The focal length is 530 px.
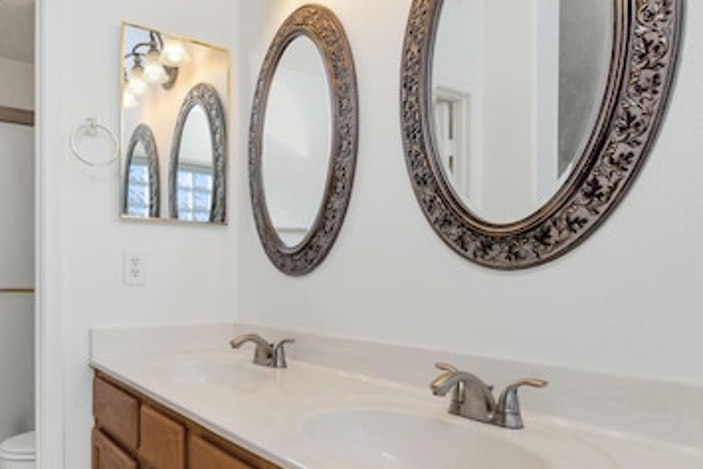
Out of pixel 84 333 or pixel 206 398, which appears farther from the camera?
pixel 84 333

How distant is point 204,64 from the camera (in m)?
1.89

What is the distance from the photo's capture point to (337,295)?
1.50 metres

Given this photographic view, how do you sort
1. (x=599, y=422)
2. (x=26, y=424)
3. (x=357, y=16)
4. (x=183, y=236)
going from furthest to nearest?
1. (x=26, y=424)
2. (x=183, y=236)
3. (x=357, y=16)
4. (x=599, y=422)

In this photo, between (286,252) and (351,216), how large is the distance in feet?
0.96

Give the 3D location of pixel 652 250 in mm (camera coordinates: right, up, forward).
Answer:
(464, -35, 959)

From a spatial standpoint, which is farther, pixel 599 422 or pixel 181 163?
pixel 181 163

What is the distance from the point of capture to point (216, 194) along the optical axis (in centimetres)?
187

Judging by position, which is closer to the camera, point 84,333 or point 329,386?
point 329,386

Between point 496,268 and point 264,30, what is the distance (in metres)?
1.21

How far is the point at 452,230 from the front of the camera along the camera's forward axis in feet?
4.03

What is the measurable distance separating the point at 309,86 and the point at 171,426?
1.07 m

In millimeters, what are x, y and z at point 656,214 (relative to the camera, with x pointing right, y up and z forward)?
(465, 21, 958)

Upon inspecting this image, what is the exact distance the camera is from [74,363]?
1.50m

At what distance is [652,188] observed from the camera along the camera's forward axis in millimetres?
966

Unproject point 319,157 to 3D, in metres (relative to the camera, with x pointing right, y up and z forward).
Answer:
(-0.11, 0.22, 1.60)

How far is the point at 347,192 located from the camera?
149 centimetres

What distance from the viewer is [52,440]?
1459 mm

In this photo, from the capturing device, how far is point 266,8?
6.16ft

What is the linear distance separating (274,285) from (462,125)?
2.59 feet

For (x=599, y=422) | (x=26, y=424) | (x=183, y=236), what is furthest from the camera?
(x=26, y=424)

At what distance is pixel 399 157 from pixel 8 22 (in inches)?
83.5

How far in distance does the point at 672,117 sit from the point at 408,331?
2.10ft
